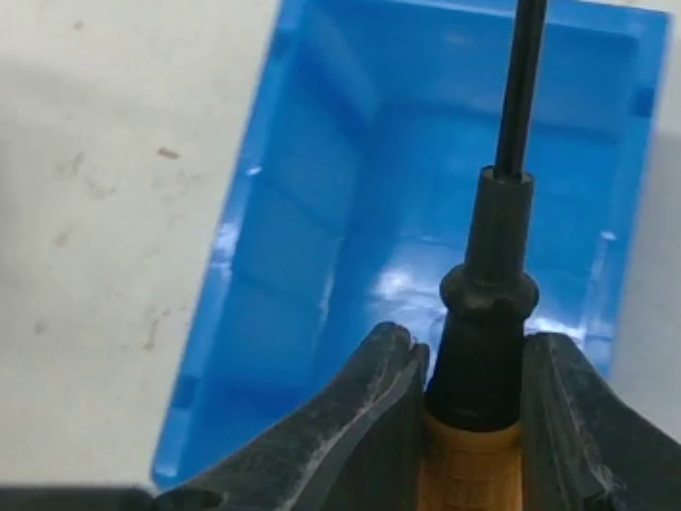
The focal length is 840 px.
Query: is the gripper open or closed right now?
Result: closed around an object
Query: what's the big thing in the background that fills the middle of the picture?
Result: a blue plastic bin
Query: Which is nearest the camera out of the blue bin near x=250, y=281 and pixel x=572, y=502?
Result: pixel x=572, y=502
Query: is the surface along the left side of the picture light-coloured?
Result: yes, it is
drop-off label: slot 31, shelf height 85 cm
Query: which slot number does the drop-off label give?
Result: the label says slot 31.
